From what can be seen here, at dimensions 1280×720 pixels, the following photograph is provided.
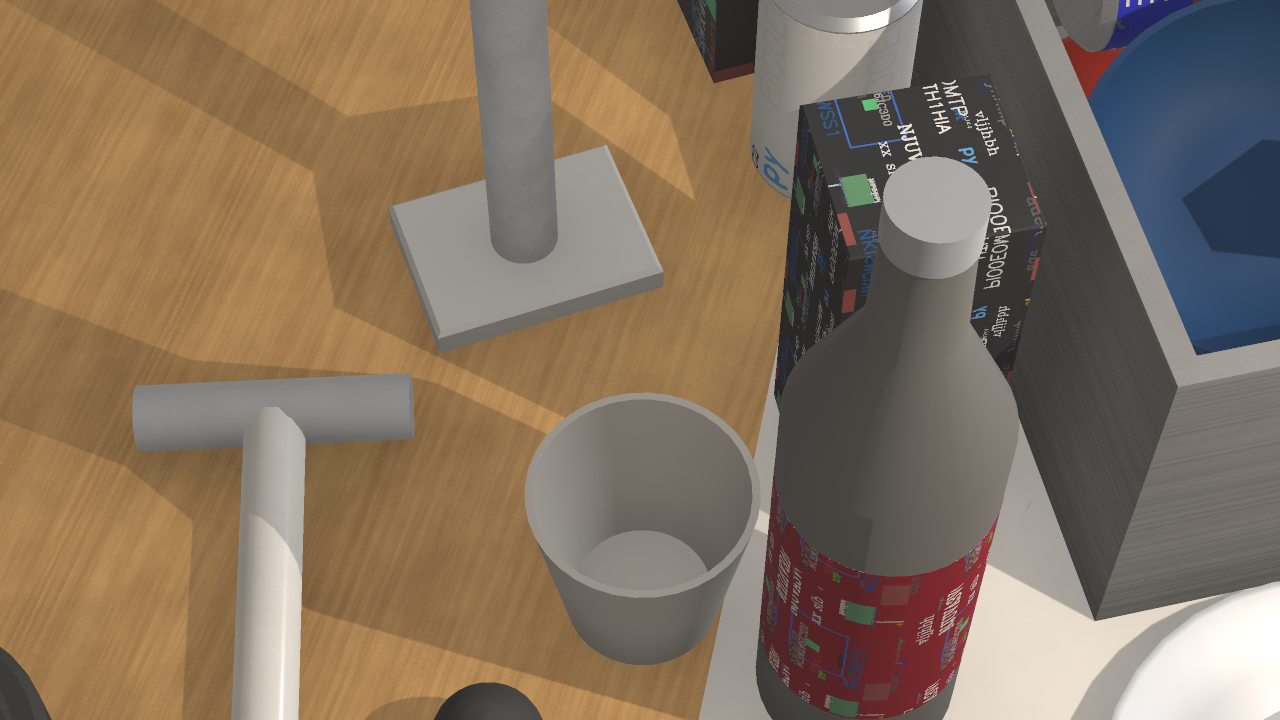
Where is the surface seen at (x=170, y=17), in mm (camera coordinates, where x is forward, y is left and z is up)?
(1090, 216, 157)

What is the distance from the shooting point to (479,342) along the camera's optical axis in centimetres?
99.3

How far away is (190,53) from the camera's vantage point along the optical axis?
1078 millimetres

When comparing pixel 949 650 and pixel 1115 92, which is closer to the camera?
pixel 949 650

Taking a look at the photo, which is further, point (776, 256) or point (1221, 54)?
point (776, 256)

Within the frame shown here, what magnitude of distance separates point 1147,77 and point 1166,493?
0.602 feet

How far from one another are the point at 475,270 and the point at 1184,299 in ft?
0.952

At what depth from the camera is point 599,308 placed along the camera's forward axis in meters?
1.002

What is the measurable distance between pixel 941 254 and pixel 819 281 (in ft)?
0.613

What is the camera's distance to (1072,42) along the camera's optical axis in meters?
0.994

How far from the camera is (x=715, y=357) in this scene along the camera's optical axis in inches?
38.92

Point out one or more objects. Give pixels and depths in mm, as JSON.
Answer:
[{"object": "bottle", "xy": [889, 474], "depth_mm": 723}]

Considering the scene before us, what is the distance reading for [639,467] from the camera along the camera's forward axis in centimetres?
91.1

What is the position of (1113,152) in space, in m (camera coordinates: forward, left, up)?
(0.937, -0.187, 0.082)

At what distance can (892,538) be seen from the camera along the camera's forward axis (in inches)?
29.21

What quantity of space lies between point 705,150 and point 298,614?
28.6cm

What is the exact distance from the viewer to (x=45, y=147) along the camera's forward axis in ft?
3.442
